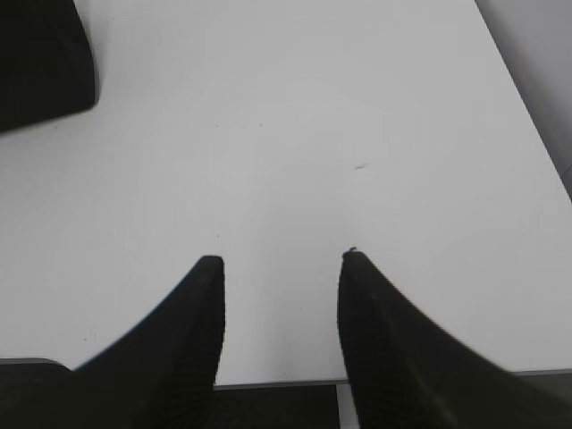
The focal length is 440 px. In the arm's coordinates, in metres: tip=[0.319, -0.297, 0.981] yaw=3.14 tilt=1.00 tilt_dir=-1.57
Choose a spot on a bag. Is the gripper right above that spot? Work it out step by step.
Bag: pixel (39, 54)
Where the gripper would land: (282, 402)
Offset right in the image ≈ -0.192 m
Offset up in the image ≈ 0.250 m
Image right, in the arm's axes = (cos(yaw), sin(yaw)) = (cos(3.14), sin(3.14)) = (-1.000, 0.002)
Image up, in the arm's axes = (-sin(yaw), cos(yaw)) = (-0.002, -1.000)
Move = offset right · image right + offset up · image up = -0.192 · (-1.000, 0.002) + 0.250 · (-0.002, -1.000) = (0.192, -0.250) m
Goal = tip + move = (0.319, -0.297) + (0.192, -0.250) = (0.511, -0.547) m
Distance to move = √(0.192² + (-0.250)²) = 0.315 m
Lined up (within 0.02 m)? 0.315 ≥ 0.02, so no
